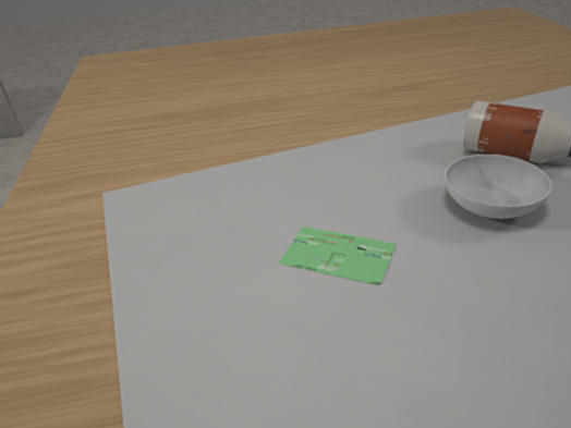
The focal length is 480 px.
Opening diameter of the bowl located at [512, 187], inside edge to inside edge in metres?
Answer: ~0.087m.
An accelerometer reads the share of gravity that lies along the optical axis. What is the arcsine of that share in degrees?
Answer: ~35 deg.
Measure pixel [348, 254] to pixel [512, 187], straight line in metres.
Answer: ~0.179m.
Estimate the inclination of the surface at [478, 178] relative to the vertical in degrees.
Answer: ~49 deg.
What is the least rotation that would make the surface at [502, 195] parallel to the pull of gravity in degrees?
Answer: ~89 deg.
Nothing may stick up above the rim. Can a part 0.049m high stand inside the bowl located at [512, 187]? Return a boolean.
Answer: False
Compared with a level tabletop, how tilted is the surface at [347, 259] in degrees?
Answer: ~0 deg.
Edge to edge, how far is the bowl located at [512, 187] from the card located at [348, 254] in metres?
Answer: ~0.069m.
